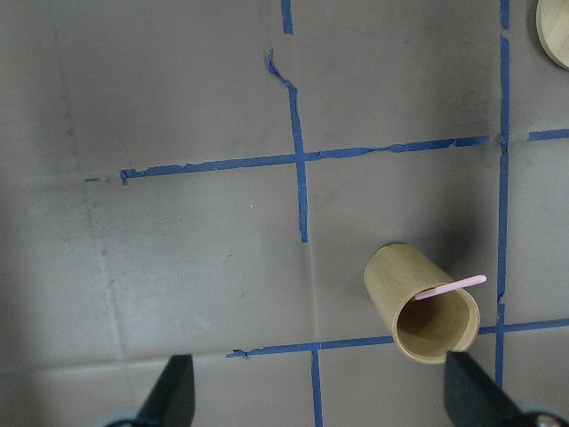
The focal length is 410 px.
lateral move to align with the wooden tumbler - Right by 0.142m
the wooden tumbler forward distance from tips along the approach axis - 0.270m
